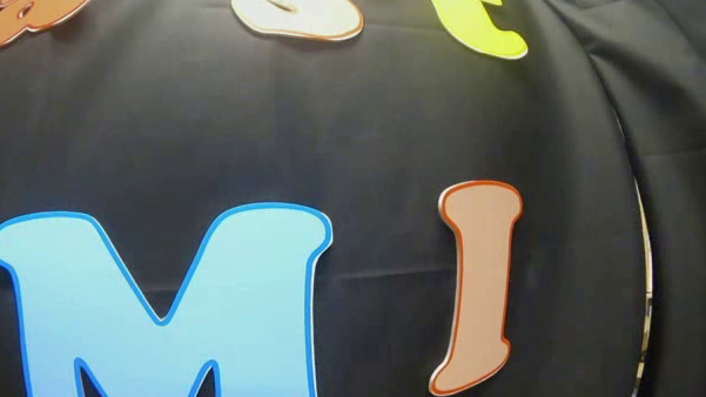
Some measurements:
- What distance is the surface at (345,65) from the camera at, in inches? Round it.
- About 17 in
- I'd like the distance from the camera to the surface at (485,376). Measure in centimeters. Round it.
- About 40 cm
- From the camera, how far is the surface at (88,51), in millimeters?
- About 344 mm
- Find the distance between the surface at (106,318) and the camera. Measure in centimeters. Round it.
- About 26 cm
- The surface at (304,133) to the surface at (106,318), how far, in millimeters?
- About 287 mm
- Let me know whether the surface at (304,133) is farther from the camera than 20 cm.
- Yes
